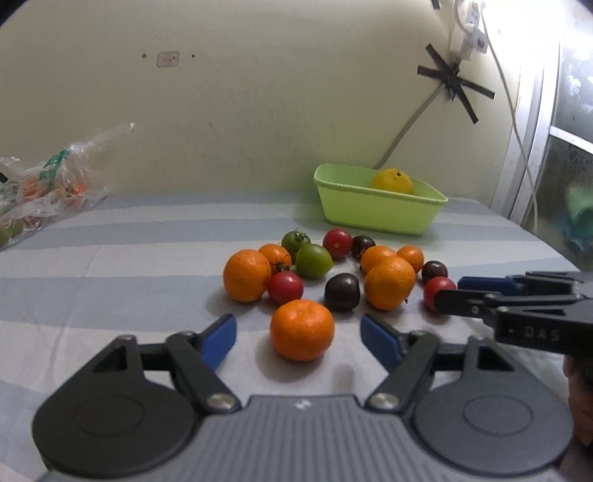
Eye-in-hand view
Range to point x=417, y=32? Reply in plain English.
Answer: About 344 millimetres.
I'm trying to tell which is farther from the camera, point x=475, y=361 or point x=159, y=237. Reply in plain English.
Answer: Looks like point x=159, y=237.
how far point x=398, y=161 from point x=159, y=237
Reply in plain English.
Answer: Approximately 431 millimetres.
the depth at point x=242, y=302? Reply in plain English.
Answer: Maybe 201 millimetres.
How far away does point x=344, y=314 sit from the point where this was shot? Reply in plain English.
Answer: Point x=344, y=314 sits about 201 millimetres away.
